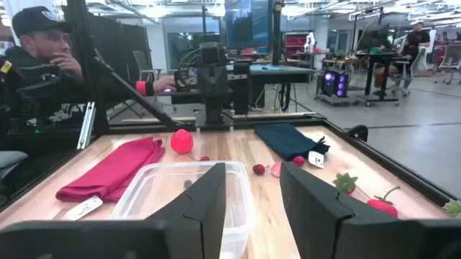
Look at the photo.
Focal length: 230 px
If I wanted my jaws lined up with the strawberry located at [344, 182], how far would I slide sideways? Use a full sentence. I need to move sideways to line up with the strawberry located at [344, 182], and the move is 0.19 meters to the right.
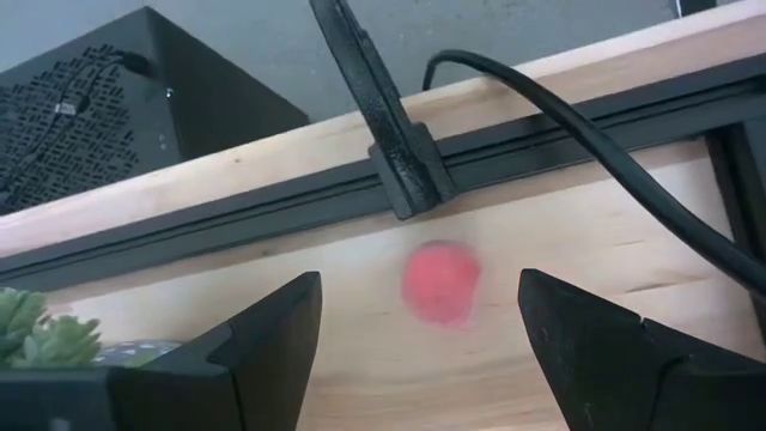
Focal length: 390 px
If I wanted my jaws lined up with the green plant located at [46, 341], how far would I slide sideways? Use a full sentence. I need to move sideways to line up with the green plant located at [46, 341], and the move is 0.11 meters to the left.
